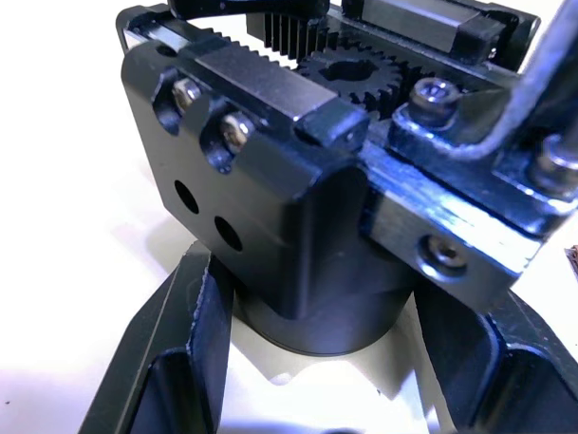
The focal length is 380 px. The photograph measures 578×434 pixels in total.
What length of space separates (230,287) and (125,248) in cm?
4.3

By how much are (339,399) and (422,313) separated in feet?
0.088

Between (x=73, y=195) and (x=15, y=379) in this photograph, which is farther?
(x=73, y=195)

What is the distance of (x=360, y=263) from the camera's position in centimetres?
5.4

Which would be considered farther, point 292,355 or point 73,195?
point 73,195

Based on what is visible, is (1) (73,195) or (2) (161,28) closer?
(2) (161,28)

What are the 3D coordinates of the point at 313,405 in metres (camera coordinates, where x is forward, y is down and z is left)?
(0.081, 0.041, -0.005)

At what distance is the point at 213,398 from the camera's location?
0.214 ft

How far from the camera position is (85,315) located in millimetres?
90

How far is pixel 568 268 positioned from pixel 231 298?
9.9 centimetres

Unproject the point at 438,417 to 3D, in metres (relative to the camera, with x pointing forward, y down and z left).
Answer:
(0.080, 0.044, -0.033)

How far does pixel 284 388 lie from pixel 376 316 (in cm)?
2.9

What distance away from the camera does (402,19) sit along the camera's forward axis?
6.4cm

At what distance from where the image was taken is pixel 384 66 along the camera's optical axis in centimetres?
6.0

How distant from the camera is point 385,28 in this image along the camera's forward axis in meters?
0.067

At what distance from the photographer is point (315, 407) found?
8.0cm

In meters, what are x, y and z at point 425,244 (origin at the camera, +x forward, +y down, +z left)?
(0.047, 0.004, -0.018)

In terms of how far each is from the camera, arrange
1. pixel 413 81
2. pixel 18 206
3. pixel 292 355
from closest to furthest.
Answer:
pixel 413 81
pixel 292 355
pixel 18 206

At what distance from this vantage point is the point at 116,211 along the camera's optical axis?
0.367 ft

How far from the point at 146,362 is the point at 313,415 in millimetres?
42

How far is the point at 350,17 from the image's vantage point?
7.0 centimetres

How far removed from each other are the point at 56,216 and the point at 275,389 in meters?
0.083

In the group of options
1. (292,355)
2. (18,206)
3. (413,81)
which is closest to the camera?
(413,81)
